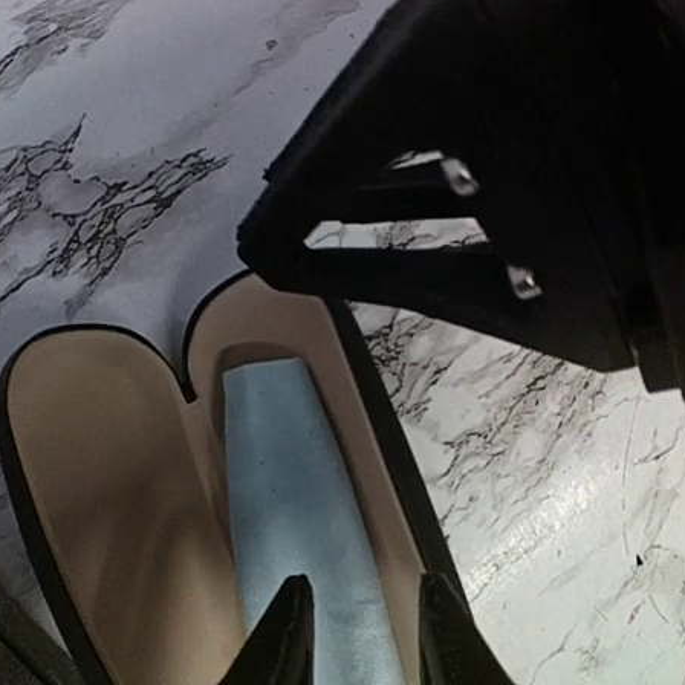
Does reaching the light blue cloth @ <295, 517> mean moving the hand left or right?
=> left
